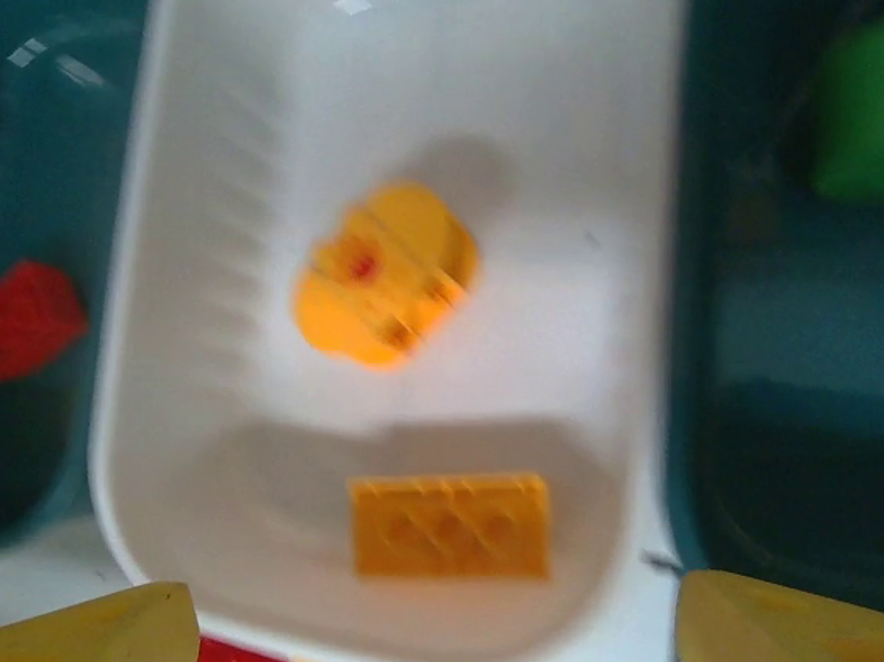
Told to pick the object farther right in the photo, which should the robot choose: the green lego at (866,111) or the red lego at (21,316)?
The green lego.

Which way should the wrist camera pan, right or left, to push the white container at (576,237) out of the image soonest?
Left.

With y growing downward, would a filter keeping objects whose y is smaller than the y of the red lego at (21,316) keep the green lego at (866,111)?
Yes.

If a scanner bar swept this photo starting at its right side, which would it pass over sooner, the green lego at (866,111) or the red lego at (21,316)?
The green lego.

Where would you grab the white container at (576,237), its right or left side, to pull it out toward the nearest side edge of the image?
Right.

